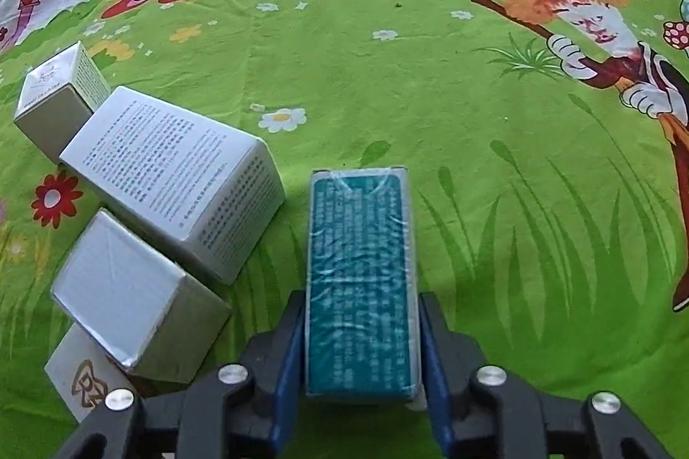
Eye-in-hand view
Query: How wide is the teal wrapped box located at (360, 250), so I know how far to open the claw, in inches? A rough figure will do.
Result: 1 inch
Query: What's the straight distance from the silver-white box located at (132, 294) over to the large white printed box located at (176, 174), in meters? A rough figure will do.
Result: 0.04 meters
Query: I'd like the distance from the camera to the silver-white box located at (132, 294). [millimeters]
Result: 90 millimeters
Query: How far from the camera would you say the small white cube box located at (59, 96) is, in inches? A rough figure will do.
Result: 5 inches
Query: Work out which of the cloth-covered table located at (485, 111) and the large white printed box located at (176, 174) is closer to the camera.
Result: The large white printed box
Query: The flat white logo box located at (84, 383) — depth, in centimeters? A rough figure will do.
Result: 10 centimeters
